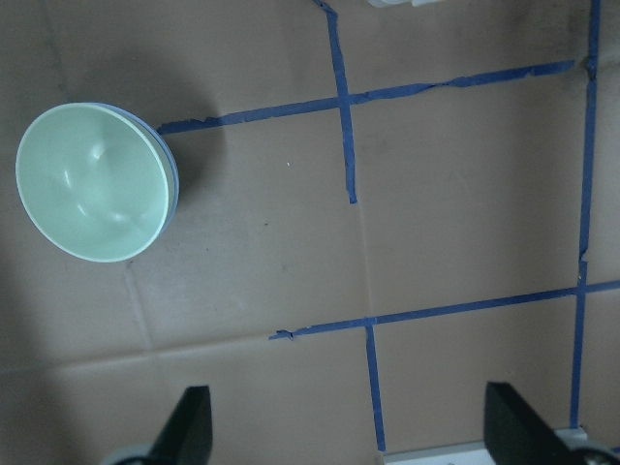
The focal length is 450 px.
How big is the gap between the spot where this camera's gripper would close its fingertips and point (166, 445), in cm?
6.9

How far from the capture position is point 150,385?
51.1cm

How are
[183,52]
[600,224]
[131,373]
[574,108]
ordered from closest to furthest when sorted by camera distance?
[183,52] → [574,108] → [600,224] → [131,373]

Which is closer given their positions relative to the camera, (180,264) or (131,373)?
(180,264)

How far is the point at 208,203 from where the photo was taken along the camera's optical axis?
0.449 m

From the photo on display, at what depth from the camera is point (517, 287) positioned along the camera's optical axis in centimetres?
48.8

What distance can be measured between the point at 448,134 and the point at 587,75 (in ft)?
0.462

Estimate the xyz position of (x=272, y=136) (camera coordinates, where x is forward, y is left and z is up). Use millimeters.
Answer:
(430, 41, 90)

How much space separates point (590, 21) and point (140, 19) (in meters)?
0.407

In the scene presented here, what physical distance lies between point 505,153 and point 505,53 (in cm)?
9.3

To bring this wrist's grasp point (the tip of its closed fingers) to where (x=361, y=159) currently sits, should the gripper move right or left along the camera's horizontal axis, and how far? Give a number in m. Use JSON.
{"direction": "right", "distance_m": 0.034}

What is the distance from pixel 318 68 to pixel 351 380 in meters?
0.342

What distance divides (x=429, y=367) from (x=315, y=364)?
132 millimetres

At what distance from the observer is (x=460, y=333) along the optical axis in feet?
1.653

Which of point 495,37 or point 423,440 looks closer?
point 495,37

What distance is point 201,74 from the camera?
16.18 inches

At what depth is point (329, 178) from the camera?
17.50 inches

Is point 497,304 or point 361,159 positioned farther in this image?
point 497,304

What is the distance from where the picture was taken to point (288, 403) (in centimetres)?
52.5

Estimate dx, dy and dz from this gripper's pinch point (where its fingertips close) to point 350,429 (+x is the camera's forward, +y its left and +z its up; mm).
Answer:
(380, -31, -182)

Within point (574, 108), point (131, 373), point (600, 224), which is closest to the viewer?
point (574, 108)

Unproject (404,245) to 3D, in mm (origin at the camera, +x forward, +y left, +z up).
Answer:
(468, -93, -17)

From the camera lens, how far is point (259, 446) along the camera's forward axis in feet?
1.782

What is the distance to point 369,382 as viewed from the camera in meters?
0.520

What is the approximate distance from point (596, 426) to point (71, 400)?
633mm

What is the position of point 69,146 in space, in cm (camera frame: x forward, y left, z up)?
(40.7, 22.5, 7.5)

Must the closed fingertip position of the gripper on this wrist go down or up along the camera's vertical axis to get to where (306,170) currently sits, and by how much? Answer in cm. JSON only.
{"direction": "up", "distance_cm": 11.9}
